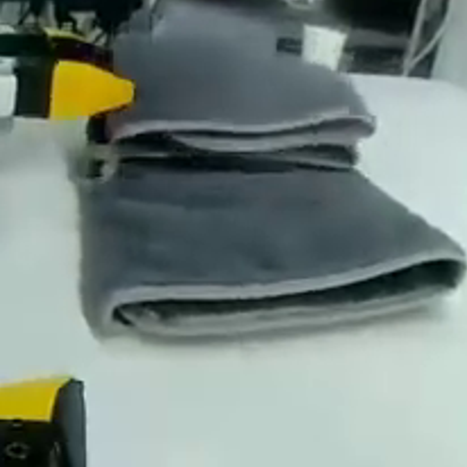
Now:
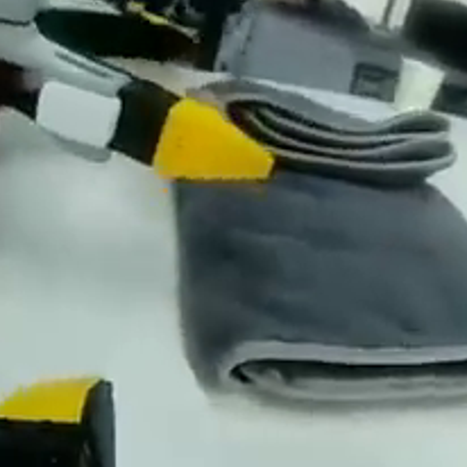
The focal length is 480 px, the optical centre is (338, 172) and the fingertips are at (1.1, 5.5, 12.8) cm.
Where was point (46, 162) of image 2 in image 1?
out of view
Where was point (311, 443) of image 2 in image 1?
[192, 373]
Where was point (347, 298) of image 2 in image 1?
[216, 243]
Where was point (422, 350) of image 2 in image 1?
[282, 283]
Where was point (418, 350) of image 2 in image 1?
[277, 283]
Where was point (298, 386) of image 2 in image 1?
[172, 324]
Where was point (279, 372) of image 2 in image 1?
[155, 313]
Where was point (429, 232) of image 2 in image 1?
[313, 179]
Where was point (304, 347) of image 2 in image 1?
[174, 289]
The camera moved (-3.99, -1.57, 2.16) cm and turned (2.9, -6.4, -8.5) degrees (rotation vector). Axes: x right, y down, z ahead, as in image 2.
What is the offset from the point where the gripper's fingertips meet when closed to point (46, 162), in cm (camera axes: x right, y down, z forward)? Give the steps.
Same point in image 1: out of view, so can't triangulate
Depth by eye ≈ 26.6 cm
Right of the camera ≈ -18.7 cm
Down from the camera ≈ -0.7 cm
From the fingertips = (right, down, depth) - fingertips = (-18.7, -0.7, 26.6) - (1.1, 5.5, 12.8) = (-19.8, -6.2, 13.8) cm
Between the fingers? no
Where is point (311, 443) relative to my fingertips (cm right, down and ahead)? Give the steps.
Same point in image 1: (192, 373)
Lens distortion: too large to triangulate
Depth by eye ≈ 14.8 cm
Right of the camera ≈ -0.9 cm
Down from the camera ≈ 9.4 cm
From the fingertips = (right, down, depth) - fingertips = (-0.9, 9.4, 14.8) - (1.1, 5.5, 12.8) = (-2.0, 3.9, 2.0) cm
Between the fingers? no
